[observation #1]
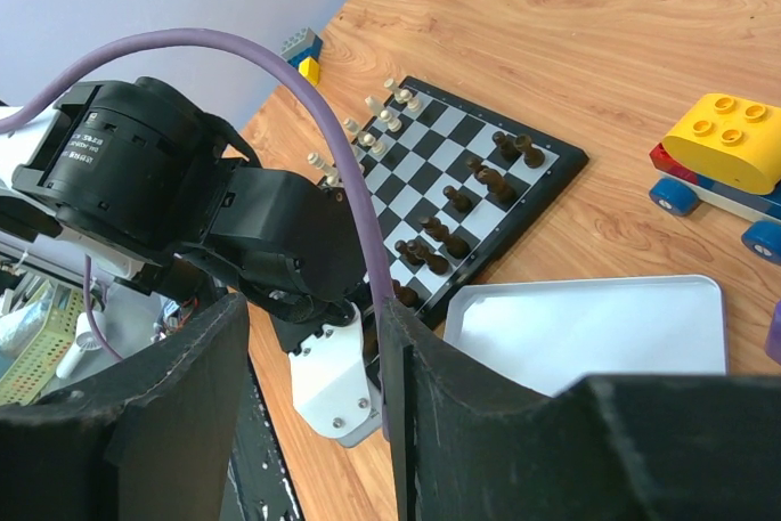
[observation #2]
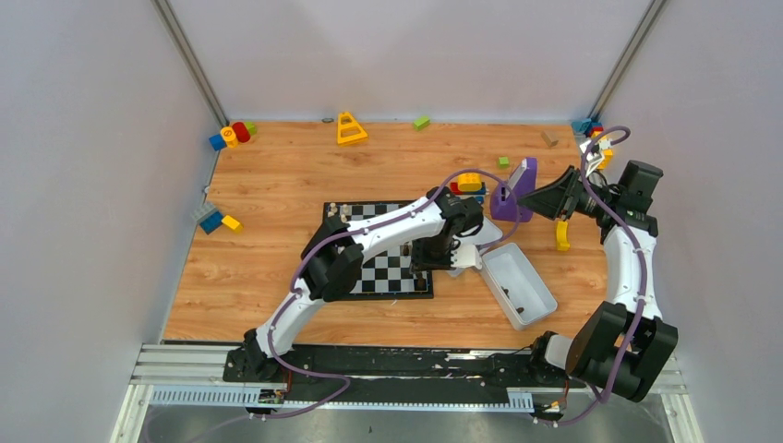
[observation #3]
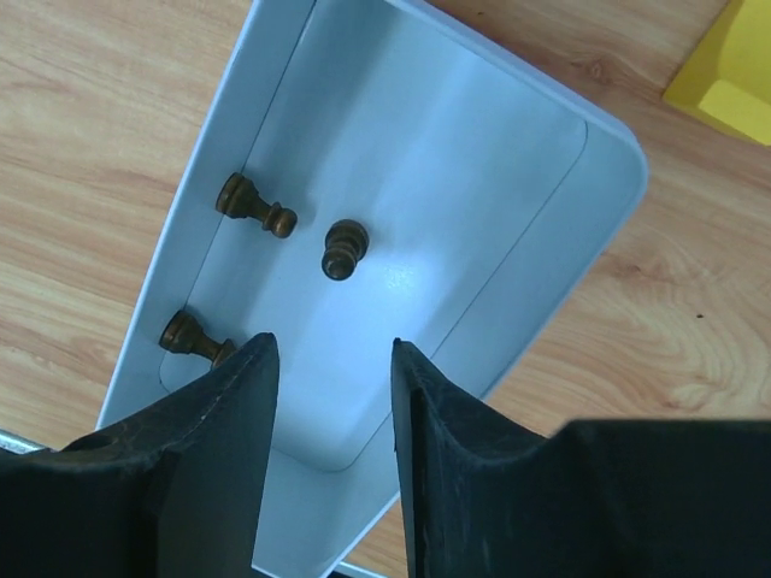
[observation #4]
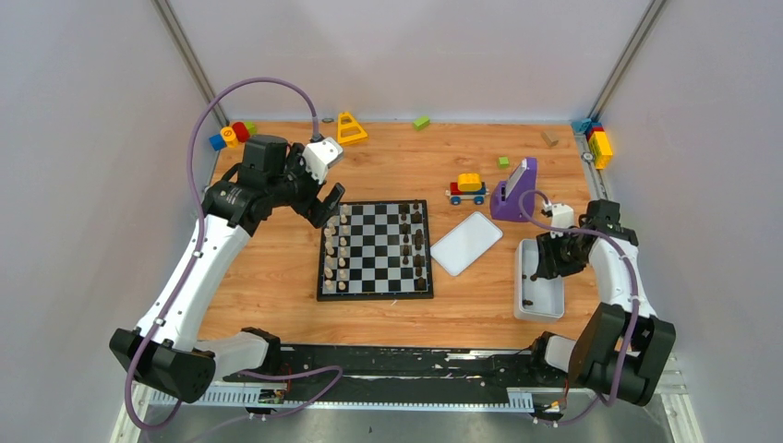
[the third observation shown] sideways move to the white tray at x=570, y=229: 6.9 cm right
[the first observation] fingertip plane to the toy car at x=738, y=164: 12.0 cm
